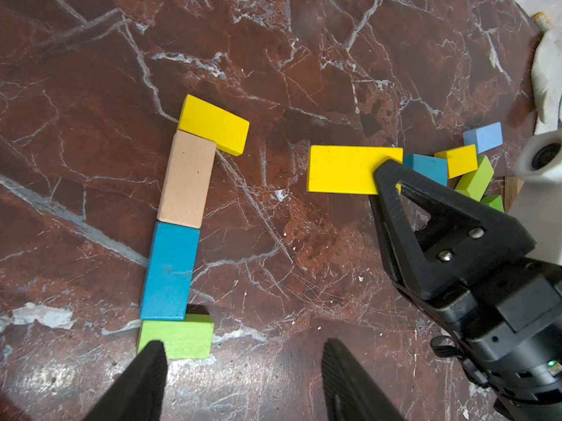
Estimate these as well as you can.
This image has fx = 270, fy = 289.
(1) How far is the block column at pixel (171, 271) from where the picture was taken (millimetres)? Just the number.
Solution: 173
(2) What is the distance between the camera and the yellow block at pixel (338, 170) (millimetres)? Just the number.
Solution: 187
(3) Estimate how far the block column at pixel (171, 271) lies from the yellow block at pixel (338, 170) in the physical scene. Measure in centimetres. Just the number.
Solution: 12.9
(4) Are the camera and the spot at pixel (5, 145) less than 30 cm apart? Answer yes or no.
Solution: yes
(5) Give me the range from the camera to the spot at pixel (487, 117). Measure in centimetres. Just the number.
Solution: 41.0
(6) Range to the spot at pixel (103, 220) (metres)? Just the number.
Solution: 0.162
